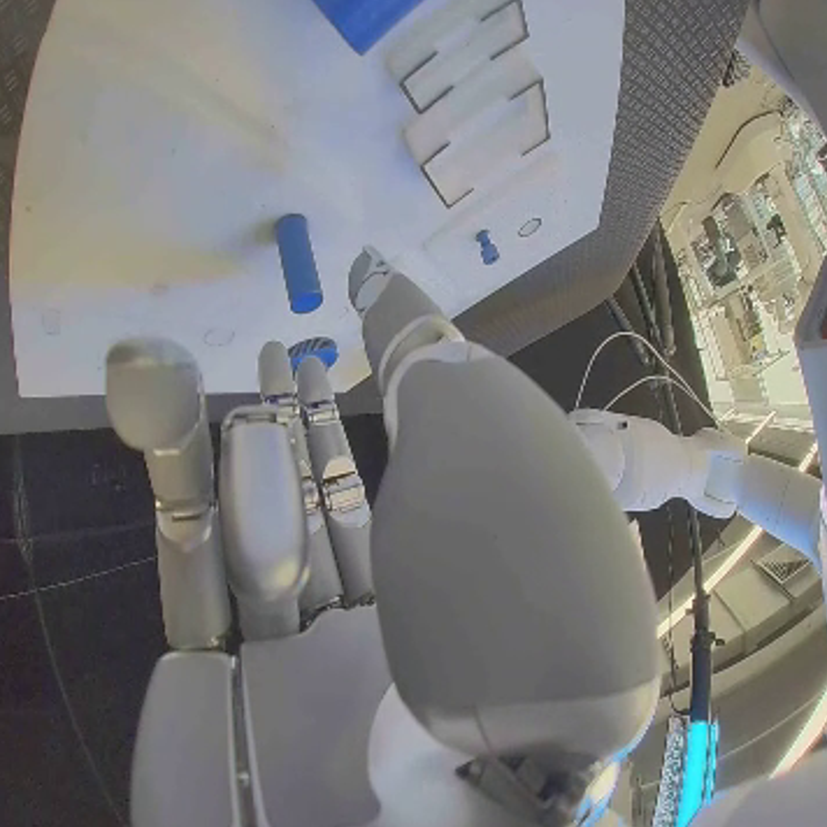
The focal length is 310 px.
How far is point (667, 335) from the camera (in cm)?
57.4
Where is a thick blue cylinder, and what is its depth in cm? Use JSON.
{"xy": [303, 284], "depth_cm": 12.9}
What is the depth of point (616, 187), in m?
0.225
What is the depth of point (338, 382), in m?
0.403
